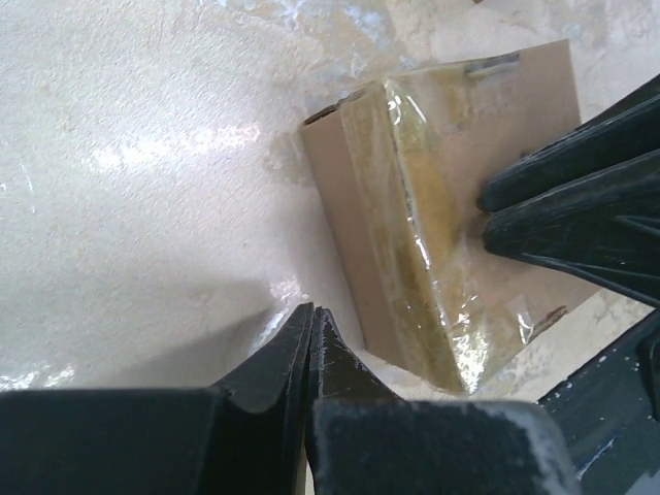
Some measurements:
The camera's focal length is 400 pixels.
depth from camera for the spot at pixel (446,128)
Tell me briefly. The distance from the camera to the spot at pixel (446,128) is 135 mm.
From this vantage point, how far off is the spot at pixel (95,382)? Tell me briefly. Measured from the camera, the spot at pixel (95,382) is 140 mm away.
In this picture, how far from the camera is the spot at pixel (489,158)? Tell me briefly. The estimated depth of the spot at pixel (489,158) from the camera is 147 mm.
